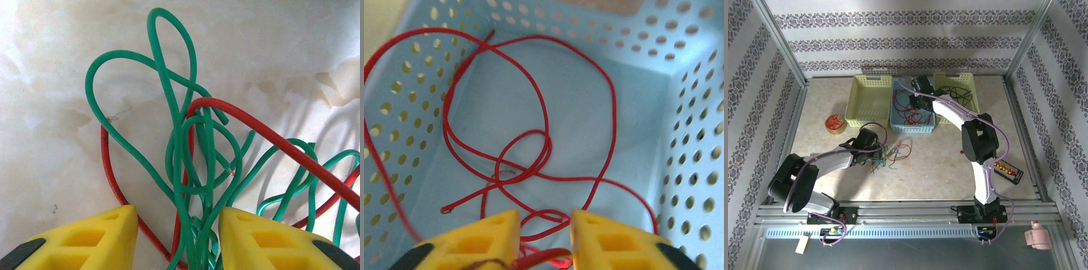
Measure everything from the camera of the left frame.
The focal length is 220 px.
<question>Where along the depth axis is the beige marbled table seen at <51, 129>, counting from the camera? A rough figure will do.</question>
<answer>Around 10 cm</answer>
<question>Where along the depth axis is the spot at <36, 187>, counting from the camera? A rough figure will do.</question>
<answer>Around 9 cm</answer>
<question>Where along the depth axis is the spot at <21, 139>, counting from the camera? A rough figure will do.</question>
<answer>Around 9 cm</answer>
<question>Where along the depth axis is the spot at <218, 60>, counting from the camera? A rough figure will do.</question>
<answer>Around 11 cm</answer>
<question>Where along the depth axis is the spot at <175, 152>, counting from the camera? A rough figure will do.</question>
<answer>Around 9 cm</answer>
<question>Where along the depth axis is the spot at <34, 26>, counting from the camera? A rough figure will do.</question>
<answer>Around 10 cm</answer>
